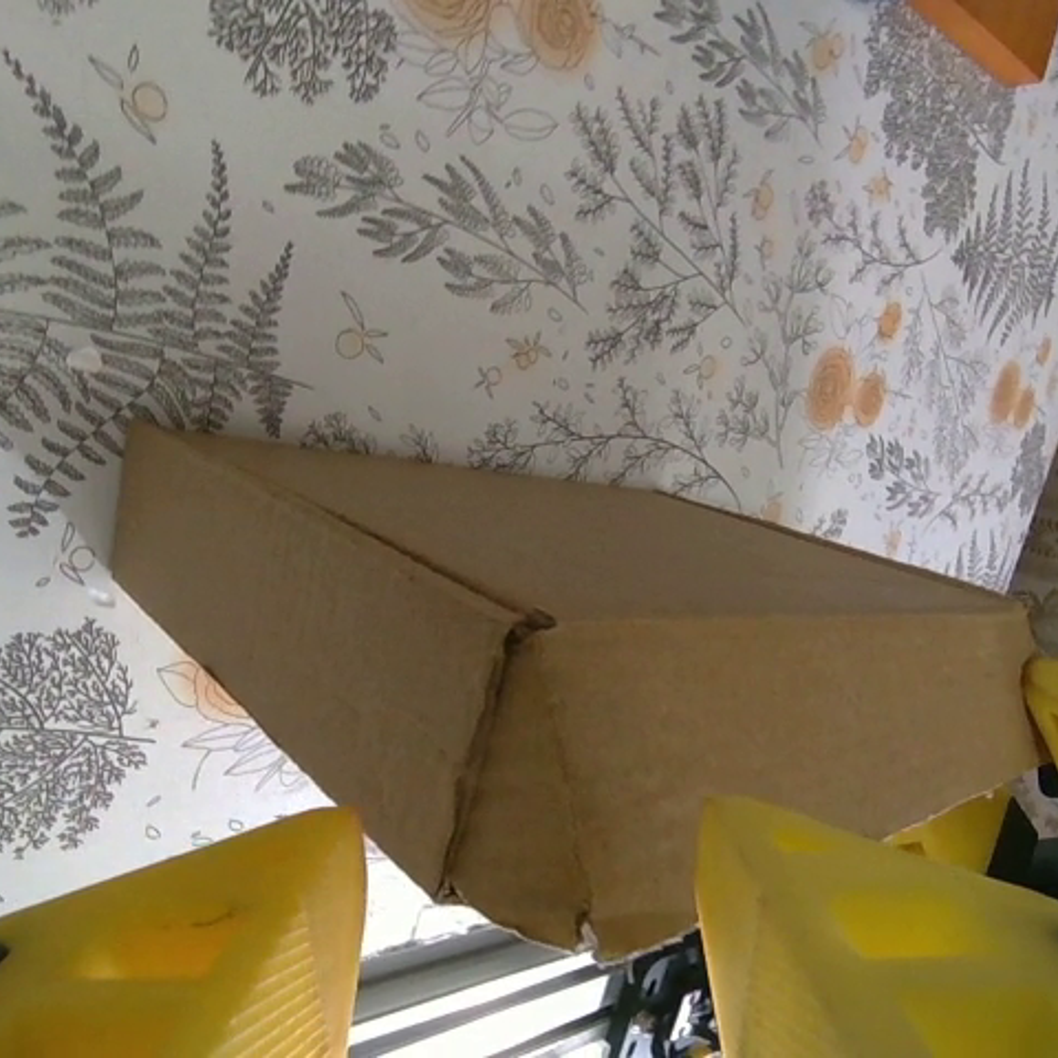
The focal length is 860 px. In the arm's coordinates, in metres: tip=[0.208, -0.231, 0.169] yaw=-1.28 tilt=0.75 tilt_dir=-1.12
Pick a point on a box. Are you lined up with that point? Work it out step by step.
Box: at (521, 671)
Where the gripper would land if lowered vertically: (429, 770)
Gap right in the picture ≈ 0.009 m
Gap up in the picture ≈ 0.013 m
Picture right, in the arm's axes = (cos(yaw), sin(yaw)) = (cos(-1.28), sin(-1.28)) = (0.287, -0.958)
Picture up, in the arm's axes = (-sin(yaw), cos(yaw)) = (0.958, 0.287)
Move = gap right * picture right + gap up * picture up = 0.009 * (0.287, -0.958) + 0.013 * (0.958, 0.287) = (0.015, -0.005) m
Target = tip + move = (0.208, -0.231) + (0.015, -0.005) = (0.223, -0.236) m
Length of the move = sqrt(0.015^2 + (-0.005)^2) = 0.016 m
Lined up (within 0.02 m)? 0.016 < 0.02, so yes
